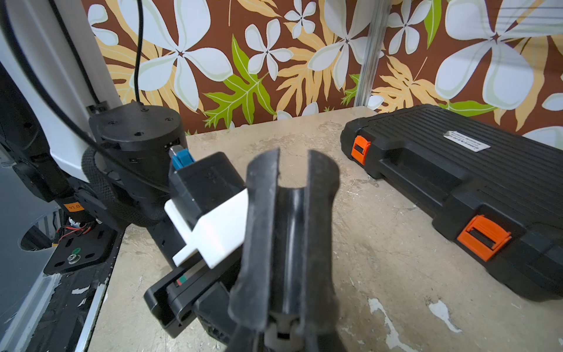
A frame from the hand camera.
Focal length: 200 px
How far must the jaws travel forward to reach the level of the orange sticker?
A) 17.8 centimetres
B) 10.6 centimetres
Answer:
A)
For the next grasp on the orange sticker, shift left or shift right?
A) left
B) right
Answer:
A)
